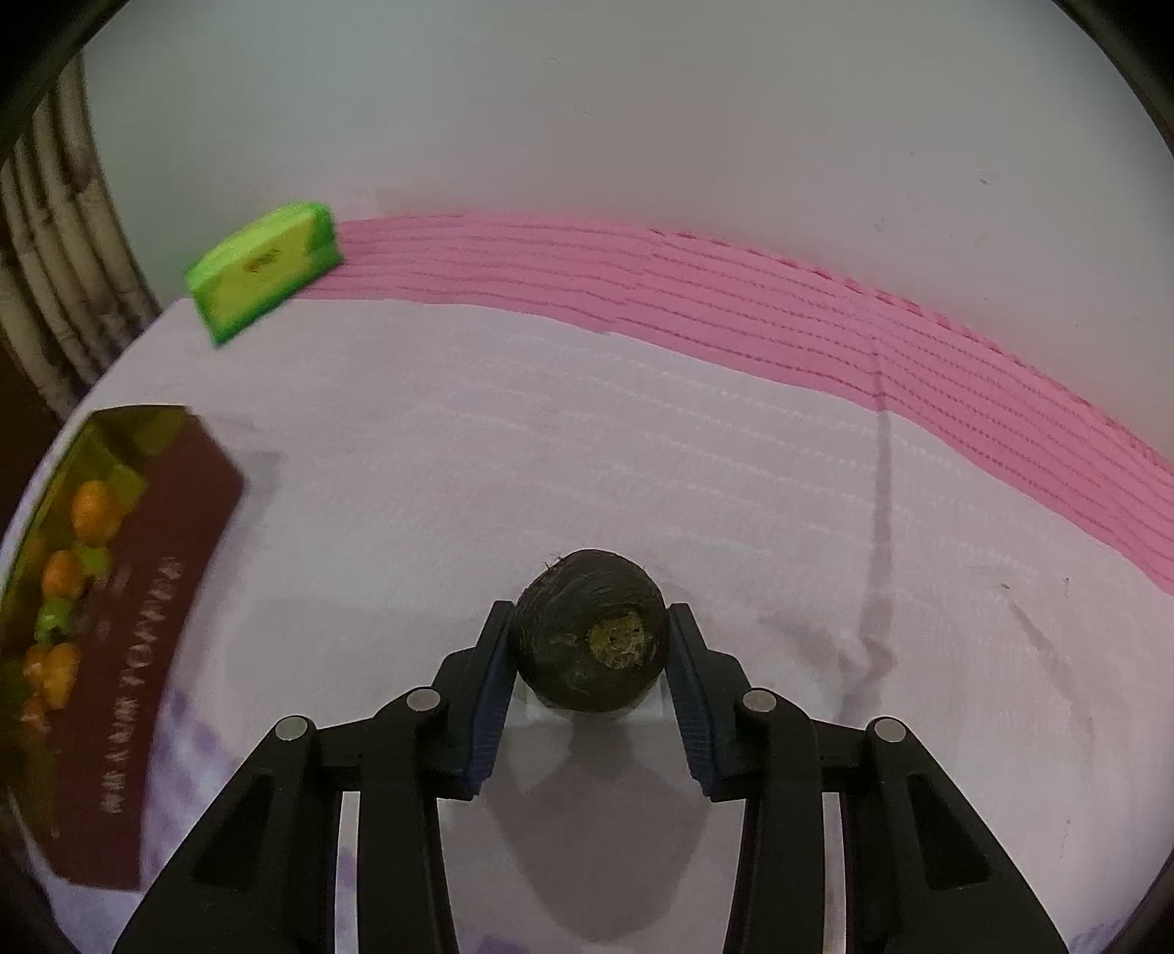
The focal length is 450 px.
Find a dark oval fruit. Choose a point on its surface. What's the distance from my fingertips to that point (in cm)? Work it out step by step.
Where the fingertips would meet: at (592, 623), depth ≈ 12.9 cm
Dark oval fruit: at (588, 630), depth ≈ 10.3 cm
Forward = object depth - fingertip depth = 10.3 - 12.9 = -2.6 cm
Right of the fingertips ≈ -0.1 cm
Down from the fingertips ≈ -0.6 cm
Total distance = sqrt(forward^2 + right^2 + down^2) = sqrt((-2.6)^2 + (-0.1)^2 + (-0.6)^2) = 2.7 cm
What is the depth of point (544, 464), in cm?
17.7
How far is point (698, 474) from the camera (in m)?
0.173
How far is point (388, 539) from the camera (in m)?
0.159
